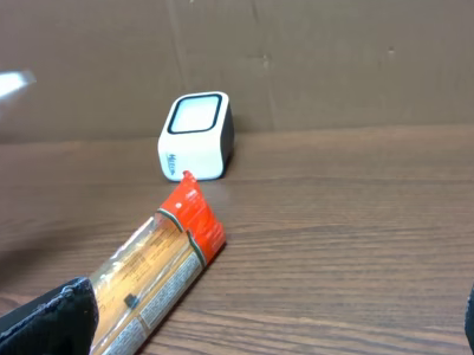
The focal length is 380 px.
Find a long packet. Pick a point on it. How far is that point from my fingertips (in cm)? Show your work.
Where the fingertips would meet: at (278, 300), depth: about 9.5 cm
Long packet: at (142, 281), depth: about 29.7 cm
Ahead = object depth - fingertip depth = 29.7 - 9.5 = 20.2 cm
Right of the fingertips: about -10.6 cm
Down from the fingertips: about 6.0 cm
Straight-line distance = sqrt(ahead^2 + right^2 + down^2) = sqrt(20.2^2 + (-10.6)^2 + 6.0^2) = 23.6 cm
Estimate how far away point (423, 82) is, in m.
0.577
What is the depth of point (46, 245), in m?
0.448
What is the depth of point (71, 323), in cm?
8.5
